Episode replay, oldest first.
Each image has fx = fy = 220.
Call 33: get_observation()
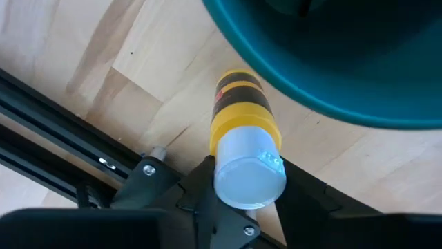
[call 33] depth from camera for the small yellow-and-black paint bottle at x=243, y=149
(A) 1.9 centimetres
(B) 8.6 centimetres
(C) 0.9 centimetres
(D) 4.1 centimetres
(B) 8.6 centimetres
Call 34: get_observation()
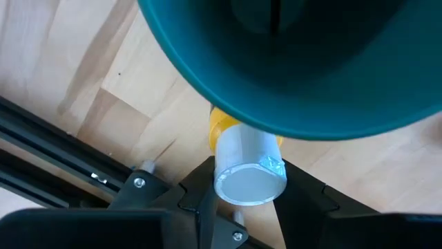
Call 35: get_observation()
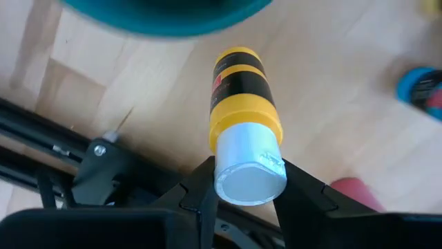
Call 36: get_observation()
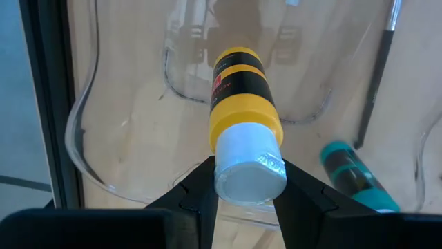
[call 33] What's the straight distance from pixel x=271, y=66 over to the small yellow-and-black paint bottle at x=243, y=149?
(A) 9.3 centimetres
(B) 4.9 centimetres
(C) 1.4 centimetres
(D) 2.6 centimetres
(B) 4.9 centimetres
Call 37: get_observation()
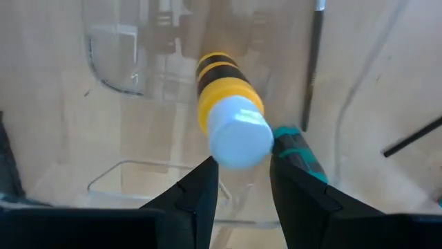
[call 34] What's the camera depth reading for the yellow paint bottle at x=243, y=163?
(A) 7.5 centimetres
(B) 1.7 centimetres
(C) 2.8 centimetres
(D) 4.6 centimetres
(A) 7.5 centimetres
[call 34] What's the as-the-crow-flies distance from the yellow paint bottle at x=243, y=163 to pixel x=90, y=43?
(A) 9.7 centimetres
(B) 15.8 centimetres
(B) 15.8 centimetres
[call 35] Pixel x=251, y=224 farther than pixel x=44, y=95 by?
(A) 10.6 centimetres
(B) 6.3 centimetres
(B) 6.3 centimetres
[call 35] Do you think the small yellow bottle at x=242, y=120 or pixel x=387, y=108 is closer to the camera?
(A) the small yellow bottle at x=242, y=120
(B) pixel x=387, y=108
(A) the small yellow bottle at x=242, y=120
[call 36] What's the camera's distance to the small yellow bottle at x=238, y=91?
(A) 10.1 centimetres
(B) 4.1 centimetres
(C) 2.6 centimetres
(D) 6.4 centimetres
(A) 10.1 centimetres
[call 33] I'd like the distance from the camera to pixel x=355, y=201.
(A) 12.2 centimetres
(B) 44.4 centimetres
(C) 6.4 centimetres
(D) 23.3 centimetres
(C) 6.4 centimetres
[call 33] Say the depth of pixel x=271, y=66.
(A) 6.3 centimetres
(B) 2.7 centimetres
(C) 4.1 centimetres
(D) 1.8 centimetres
(C) 4.1 centimetres
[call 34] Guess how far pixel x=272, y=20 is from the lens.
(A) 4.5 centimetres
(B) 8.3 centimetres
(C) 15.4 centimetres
(C) 15.4 centimetres
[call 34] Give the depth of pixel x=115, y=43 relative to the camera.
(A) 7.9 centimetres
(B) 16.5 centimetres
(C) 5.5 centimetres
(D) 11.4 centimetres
(B) 16.5 centimetres
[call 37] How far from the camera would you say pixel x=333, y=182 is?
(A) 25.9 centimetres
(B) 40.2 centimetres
(A) 25.9 centimetres
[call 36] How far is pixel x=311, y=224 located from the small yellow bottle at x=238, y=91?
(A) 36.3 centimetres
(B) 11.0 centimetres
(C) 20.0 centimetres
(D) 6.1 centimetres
(D) 6.1 centimetres
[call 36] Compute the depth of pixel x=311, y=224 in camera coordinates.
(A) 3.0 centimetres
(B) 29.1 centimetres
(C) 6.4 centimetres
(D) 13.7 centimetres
(C) 6.4 centimetres
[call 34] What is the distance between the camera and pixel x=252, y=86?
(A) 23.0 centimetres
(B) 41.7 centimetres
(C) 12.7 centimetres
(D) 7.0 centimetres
(D) 7.0 centimetres
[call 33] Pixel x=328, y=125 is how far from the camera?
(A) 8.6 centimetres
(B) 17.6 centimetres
(B) 17.6 centimetres
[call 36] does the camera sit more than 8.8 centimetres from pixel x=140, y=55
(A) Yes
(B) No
(A) Yes
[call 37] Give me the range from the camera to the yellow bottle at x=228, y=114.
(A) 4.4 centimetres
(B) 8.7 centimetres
(B) 8.7 centimetres
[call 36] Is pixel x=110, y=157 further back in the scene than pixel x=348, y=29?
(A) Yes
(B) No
(A) Yes
